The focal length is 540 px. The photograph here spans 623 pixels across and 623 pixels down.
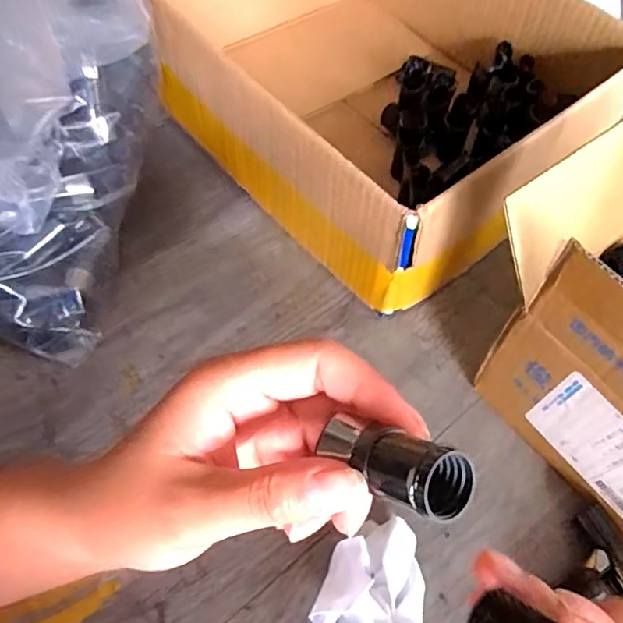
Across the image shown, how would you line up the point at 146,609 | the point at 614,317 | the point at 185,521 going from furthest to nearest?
1. the point at 146,609
2. the point at 614,317
3. the point at 185,521

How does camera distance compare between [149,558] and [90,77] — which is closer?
[149,558]

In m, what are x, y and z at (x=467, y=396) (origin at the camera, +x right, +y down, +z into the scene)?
(0.113, 0.063, 0.372)

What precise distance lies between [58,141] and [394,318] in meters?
0.250

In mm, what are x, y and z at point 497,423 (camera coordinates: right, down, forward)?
(132, 80, 361)

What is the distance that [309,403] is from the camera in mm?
199

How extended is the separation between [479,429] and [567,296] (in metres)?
0.139

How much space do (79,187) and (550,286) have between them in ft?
0.989

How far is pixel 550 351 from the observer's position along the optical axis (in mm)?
285

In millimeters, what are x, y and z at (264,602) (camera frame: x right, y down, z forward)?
(-27, 172, 302)

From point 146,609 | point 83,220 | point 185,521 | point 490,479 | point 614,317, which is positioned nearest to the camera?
point 185,521

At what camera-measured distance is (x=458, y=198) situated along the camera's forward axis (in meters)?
0.327

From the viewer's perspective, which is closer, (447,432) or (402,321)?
(447,432)

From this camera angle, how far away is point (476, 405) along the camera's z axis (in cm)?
36.8

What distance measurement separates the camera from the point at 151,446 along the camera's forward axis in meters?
0.184

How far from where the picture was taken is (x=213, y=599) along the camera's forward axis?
0.304 meters

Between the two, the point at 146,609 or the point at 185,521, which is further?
the point at 146,609

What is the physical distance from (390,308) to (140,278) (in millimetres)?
187

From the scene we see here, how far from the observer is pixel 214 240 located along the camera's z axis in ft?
1.434

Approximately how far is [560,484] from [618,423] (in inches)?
3.39

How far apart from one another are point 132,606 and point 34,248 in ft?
0.742

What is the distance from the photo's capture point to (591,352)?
0.851 ft

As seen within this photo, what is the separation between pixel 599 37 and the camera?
0.430 meters
